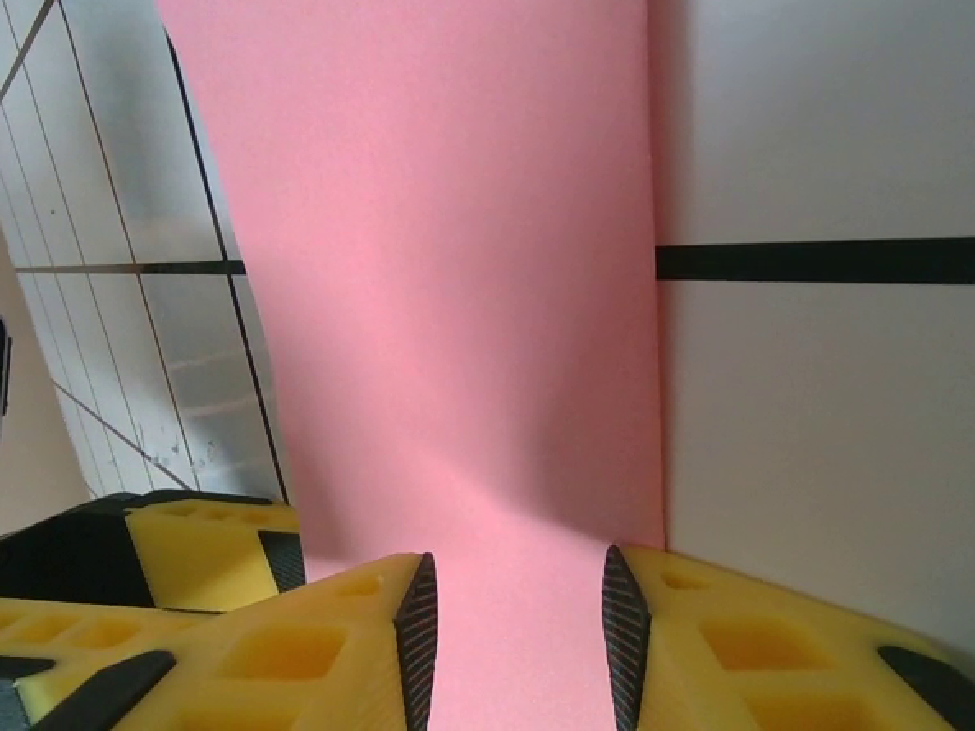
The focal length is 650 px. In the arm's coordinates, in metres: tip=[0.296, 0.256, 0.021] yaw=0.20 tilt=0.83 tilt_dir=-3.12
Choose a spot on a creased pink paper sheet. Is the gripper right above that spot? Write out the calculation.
Creased pink paper sheet: at (422, 107)
Spot straight below the gripper: (572, 551)
Offset right in the picture: about -0.027 m
Offset up in the picture: about 0.066 m
Picture right, in the arm's axes = (cos(yaw), sin(yaw)) = (cos(0.20), sin(0.20)) = (0.980, 0.199)
Picture up, in the arm's axes = (-sin(yaw), cos(yaw)) = (-0.199, 0.980)
Move = offset right * picture right + offset up * picture up = -0.027 * (0.980, 0.199) + 0.066 * (-0.199, 0.980) = (-0.040, 0.059) m
New position = tip + move = (0.296, 0.256) + (-0.040, 0.059) = (0.256, 0.315) m
Distance to move = sqrt((-0.040)^2 + 0.059^2) = 0.071 m
Lined up (within 0.02 m)? 0.071 >= 0.02, so no
